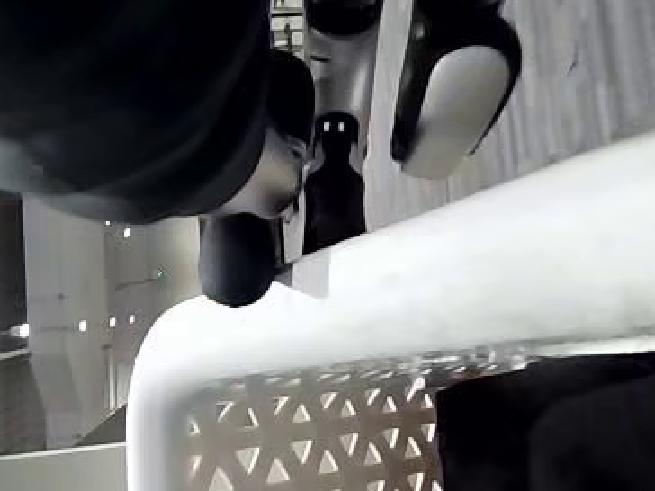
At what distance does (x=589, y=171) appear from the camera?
0.07m

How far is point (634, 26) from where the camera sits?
1.03 m

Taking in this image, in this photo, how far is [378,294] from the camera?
0.10 metres

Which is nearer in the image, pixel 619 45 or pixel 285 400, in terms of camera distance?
pixel 285 400

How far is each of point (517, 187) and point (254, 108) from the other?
0.04 meters

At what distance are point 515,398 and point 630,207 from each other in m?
0.14

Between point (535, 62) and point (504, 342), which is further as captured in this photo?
point (535, 62)

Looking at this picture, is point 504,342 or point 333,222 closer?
point 504,342

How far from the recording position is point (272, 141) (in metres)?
0.10

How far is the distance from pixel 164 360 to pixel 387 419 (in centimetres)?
9.7

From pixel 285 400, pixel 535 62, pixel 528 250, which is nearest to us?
pixel 528 250

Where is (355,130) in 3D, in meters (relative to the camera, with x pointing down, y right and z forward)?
(-0.032, 0.008, 0.148)

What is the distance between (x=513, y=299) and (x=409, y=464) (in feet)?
0.51

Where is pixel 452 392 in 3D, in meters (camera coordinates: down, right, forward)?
(0.057, 0.048, 0.217)

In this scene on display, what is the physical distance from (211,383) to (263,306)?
4.6 centimetres

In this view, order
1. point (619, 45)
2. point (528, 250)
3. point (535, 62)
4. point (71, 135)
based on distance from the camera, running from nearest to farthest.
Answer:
1. point (71, 135)
2. point (528, 250)
3. point (619, 45)
4. point (535, 62)

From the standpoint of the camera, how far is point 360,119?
5.93 inches

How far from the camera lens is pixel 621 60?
107.9 centimetres

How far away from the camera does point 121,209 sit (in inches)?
2.74

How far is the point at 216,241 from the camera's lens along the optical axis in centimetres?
11.1

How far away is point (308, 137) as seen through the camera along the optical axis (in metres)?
0.12

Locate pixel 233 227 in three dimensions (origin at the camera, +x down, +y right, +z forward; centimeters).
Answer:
(-0.4, -2.0, 11.2)

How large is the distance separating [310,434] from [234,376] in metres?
0.06
